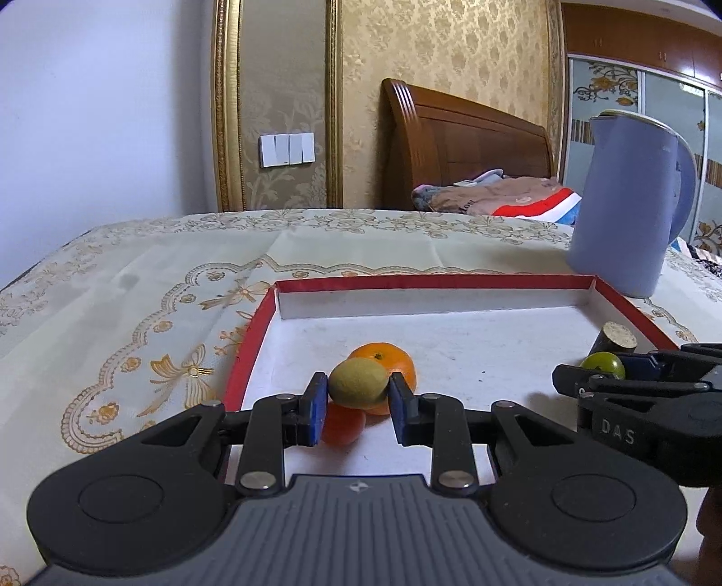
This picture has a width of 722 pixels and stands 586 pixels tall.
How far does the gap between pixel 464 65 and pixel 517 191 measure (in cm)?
70.2

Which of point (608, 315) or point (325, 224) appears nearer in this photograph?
point (608, 315)

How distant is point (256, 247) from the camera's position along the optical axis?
1.390ft

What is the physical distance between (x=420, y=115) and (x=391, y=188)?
313 mm

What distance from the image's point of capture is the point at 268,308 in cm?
23.9

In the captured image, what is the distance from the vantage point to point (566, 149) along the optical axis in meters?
2.80

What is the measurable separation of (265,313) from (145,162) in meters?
0.76

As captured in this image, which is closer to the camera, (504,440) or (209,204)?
(504,440)

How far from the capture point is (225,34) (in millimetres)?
595

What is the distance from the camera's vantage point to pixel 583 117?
250.5 cm

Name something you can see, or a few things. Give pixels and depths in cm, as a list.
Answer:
- wooden headboard (460, 139): 130.4 cm
- patterned tablecloth (135, 293): 31.3 cm
- yellow-green kiwi-like fruit (356, 383): 14.1 cm
- smaller red-orange fruit (344, 424): 15.7 cm
- red-rimmed tray (429, 281): 27.4 cm

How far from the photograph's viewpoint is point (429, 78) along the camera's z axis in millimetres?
1194

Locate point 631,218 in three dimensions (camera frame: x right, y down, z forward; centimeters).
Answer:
(33.6, -10.0, 30.4)

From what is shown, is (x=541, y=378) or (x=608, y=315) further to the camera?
(x=608, y=315)

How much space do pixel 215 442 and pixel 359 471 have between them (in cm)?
9.8

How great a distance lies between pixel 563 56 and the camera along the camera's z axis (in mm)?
2067

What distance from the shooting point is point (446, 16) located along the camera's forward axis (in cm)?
110.5

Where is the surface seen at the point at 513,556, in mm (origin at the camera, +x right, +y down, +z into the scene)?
(25, 41, 38)
